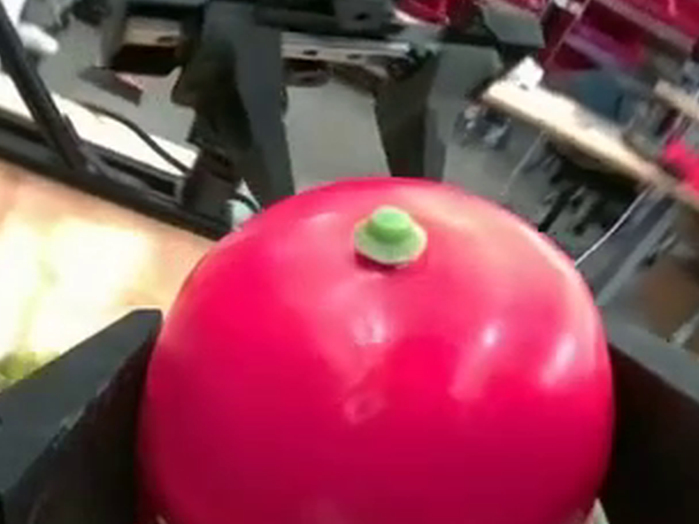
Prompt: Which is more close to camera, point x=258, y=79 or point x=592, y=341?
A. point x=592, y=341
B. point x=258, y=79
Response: A.

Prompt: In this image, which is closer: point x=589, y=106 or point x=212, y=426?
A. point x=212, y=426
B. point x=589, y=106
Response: A.

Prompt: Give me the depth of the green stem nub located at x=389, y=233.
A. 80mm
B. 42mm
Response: A.

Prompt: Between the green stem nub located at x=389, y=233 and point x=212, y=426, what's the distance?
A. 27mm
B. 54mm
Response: A.

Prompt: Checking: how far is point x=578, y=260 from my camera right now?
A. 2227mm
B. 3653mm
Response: B.

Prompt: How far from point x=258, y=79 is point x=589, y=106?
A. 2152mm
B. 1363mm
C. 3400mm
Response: C.

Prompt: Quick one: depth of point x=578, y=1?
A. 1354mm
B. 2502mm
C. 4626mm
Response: C.

